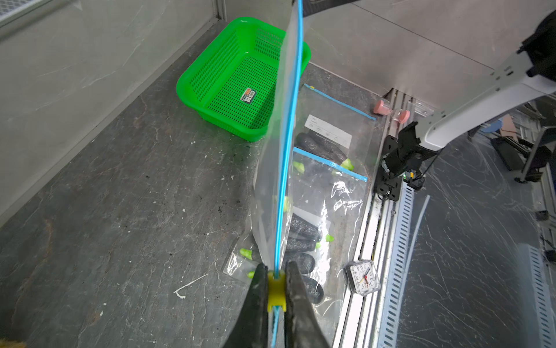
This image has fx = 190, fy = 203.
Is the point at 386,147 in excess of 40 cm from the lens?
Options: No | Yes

Yes

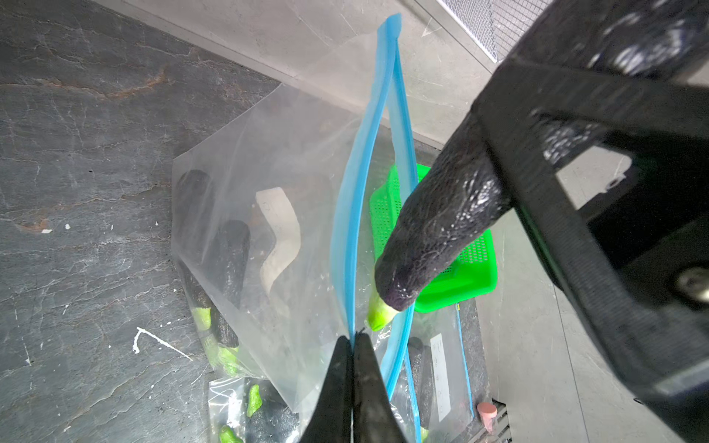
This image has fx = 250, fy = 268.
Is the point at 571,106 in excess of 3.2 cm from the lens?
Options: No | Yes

Yes

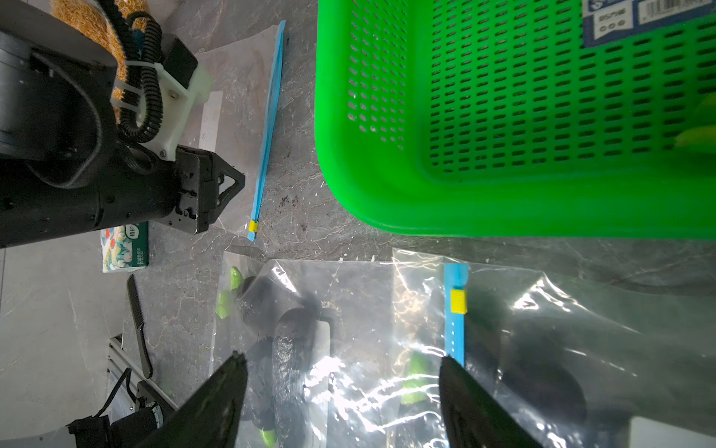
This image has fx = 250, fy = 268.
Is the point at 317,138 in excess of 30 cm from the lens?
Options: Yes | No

No

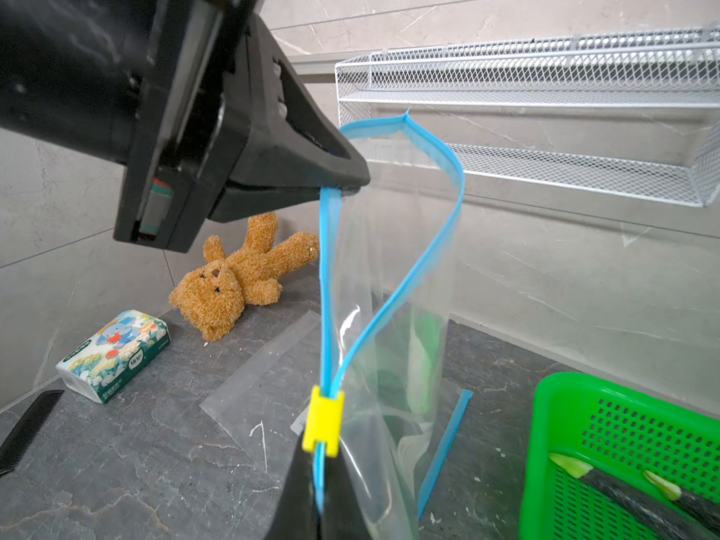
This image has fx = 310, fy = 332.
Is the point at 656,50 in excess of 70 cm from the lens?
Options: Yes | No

No

